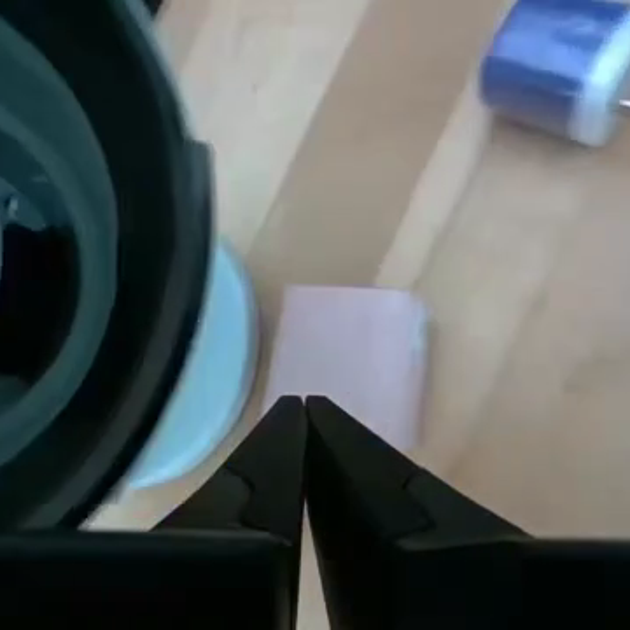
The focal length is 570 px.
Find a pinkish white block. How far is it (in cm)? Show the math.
Pixel: (354, 356)
Opposite edges: (274, 347), (426, 374)
Size in the image = sqrt((426 - 274)^2 + (374 - 347)^2) = 154 px
Physical size: about 4.3 cm
Distance = focal length * physical size / size in the image = 570 * 4.3 / 154 = 15.9 cm
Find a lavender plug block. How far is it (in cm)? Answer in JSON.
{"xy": [567, 77], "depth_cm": 14.4}
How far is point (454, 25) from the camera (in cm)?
19.2
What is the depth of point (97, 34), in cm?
8.8
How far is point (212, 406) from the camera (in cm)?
19.1
